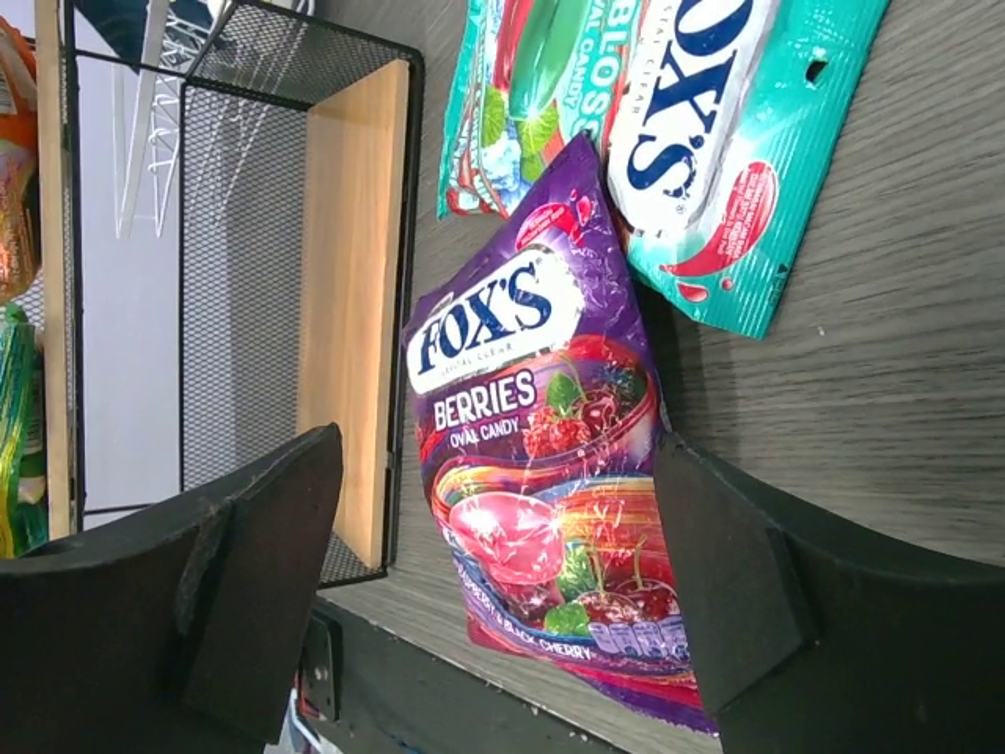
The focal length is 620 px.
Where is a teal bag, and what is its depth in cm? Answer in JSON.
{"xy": [741, 85], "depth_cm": 15.3}
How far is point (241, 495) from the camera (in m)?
0.099
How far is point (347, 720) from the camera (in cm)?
42.4
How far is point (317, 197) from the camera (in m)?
0.422
